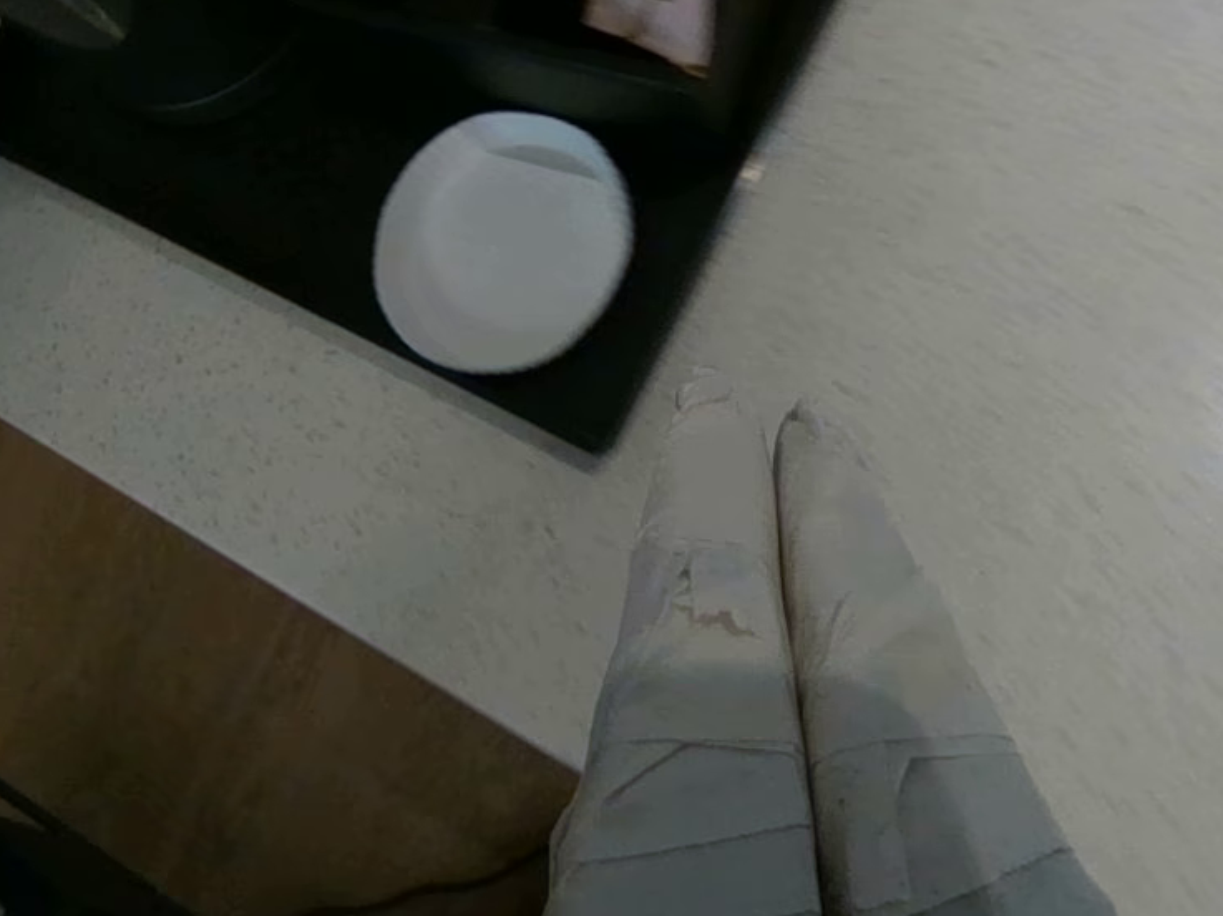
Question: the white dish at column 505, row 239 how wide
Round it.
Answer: 10 cm

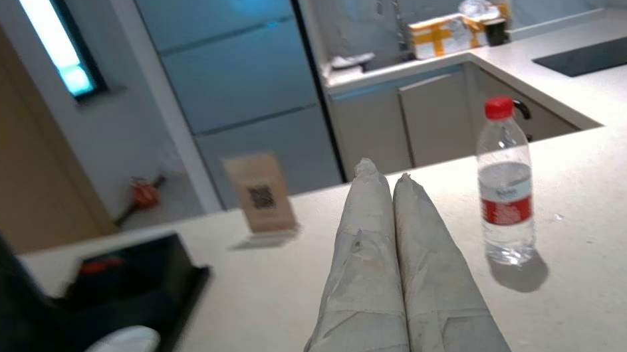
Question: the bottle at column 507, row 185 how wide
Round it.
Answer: 6 cm

